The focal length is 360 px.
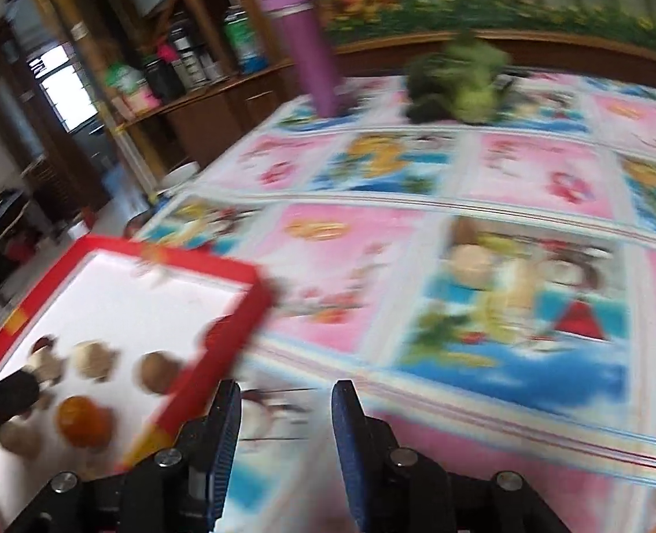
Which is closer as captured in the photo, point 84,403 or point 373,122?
point 84,403

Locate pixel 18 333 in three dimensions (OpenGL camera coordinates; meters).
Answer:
(-0.314, -0.062, -0.257)

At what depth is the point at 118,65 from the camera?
143.7 centimetres

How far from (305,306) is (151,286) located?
140 mm

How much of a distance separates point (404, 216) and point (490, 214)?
0.210 ft

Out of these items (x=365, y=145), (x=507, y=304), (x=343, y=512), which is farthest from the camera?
(x=365, y=145)

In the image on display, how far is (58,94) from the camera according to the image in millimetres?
3484

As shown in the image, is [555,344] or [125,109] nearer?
[555,344]

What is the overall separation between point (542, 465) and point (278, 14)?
514mm

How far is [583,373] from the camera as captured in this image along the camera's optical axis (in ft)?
0.44

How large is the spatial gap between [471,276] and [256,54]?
143.0 centimetres

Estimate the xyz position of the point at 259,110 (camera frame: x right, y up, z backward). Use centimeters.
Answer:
(-27.1, 66.5, -138.4)

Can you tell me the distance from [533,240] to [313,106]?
37.8 centimetres

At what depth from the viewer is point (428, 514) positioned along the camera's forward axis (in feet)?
0.19

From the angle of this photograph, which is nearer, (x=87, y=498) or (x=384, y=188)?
(x=87, y=498)

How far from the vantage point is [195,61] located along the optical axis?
147.5cm

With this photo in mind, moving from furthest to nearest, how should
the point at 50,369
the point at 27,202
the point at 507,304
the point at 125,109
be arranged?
the point at 27,202
the point at 125,109
the point at 50,369
the point at 507,304

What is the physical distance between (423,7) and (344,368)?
4.244 feet

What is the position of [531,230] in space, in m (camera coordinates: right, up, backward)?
(0.135, 0.026, -0.208)

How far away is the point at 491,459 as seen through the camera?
0.395 ft

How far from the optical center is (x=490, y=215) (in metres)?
0.23

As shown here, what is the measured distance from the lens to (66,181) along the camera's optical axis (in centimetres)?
280.9

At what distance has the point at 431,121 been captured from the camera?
0.37 meters
